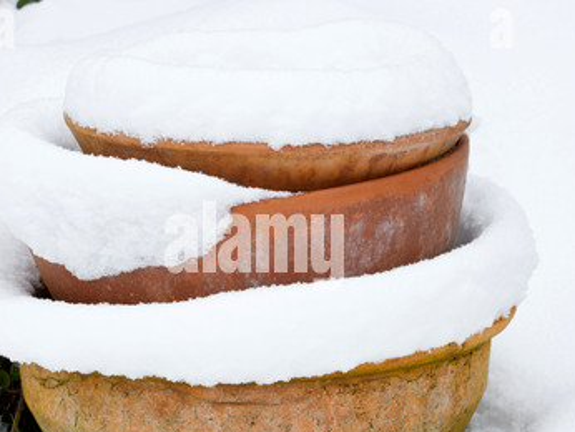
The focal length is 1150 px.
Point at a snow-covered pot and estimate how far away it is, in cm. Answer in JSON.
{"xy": [256, 366], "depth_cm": 76.2}
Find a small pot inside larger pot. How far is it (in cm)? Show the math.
Location: (301, 240)
Edge pixels: (55, 296), (461, 196)
Size in pixels = sqrt((461 - 55)**2 + (296 - 196)**2) = 418 px
True size ~ 28.9 cm
Depth = focal length * true size / size in pixels = 1150 * 28.9 / 418 = 79.5 cm
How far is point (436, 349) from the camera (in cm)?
79.8
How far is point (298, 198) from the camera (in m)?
0.785
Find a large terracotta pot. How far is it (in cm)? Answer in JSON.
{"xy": [265, 427], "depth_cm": 80.0}
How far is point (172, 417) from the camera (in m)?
0.806
